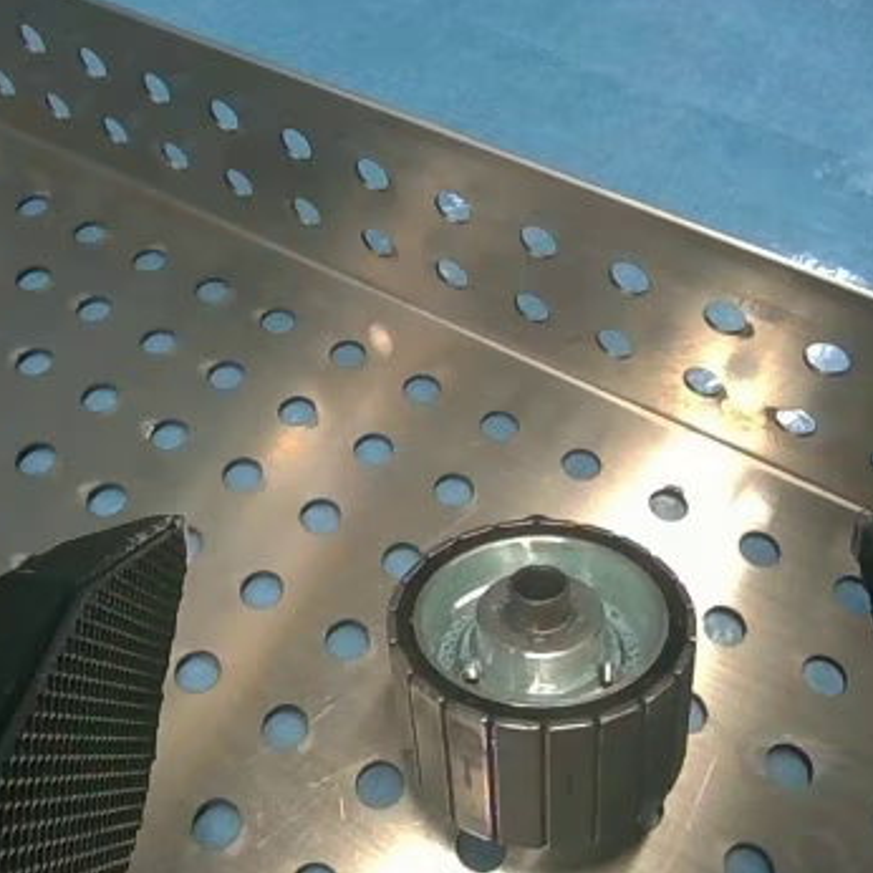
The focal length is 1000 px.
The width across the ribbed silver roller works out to 3.7 cm.
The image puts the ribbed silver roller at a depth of 12.7 cm.
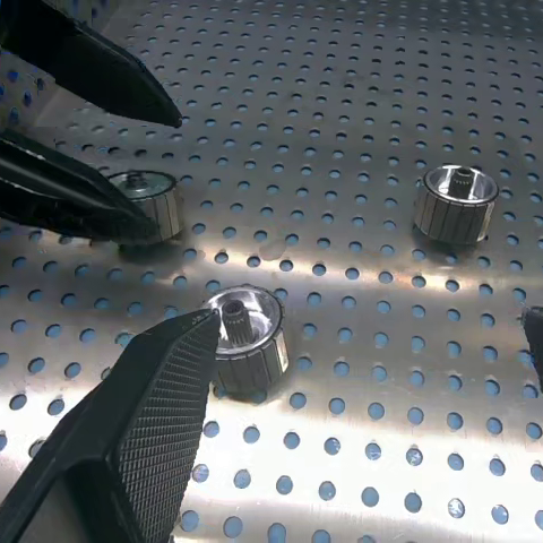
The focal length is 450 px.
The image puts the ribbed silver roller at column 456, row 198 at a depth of 20.8 cm.
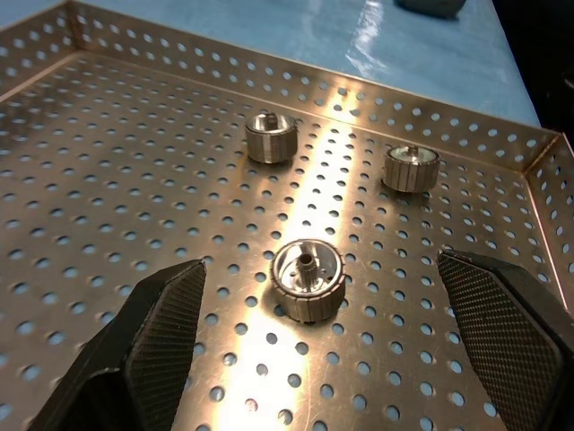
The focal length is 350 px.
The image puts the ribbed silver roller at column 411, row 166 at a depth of 21.9 cm.
